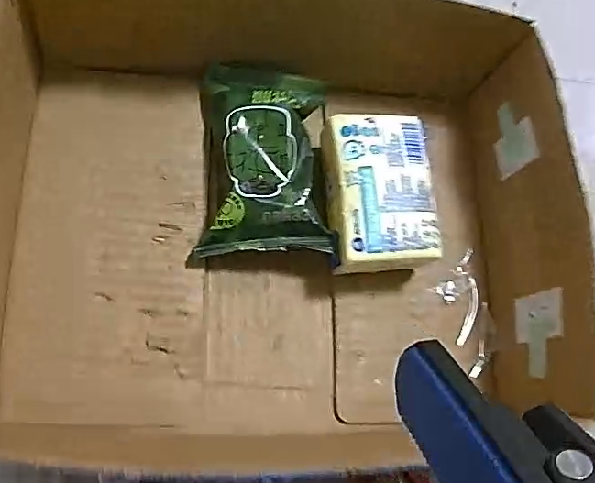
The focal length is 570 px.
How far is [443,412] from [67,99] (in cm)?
30.0

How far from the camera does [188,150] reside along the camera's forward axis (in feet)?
1.092

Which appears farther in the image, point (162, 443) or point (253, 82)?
point (253, 82)

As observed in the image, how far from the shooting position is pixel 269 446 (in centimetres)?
26.3

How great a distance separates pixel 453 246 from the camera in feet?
1.168

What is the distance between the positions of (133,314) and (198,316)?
0.117ft

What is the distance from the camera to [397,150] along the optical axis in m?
0.312

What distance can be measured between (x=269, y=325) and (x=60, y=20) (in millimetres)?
218

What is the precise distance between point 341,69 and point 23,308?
244mm

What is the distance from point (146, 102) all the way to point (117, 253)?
99 mm

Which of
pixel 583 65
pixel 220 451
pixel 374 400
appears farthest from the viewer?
pixel 583 65

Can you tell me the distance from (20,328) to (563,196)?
0.307 metres

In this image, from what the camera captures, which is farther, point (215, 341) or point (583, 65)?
point (583, 65)

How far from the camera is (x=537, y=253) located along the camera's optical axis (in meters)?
0.309

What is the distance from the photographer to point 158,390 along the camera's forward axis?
0.288m

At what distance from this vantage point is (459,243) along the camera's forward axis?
1.171ft

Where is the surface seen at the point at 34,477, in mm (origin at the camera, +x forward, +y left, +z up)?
(259, 132, -131)

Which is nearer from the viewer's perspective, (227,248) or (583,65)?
(227,248)

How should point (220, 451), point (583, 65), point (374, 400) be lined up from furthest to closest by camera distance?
point (583, 65), point (374, 400), point (220, 451)

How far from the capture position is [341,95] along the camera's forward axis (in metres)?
0.369

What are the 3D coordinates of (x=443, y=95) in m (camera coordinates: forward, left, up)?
(0.378, -0.105, 0.098)

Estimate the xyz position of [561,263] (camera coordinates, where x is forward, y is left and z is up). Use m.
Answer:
(0.290, -0.149, -0.016)

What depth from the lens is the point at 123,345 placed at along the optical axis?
0.290 meters
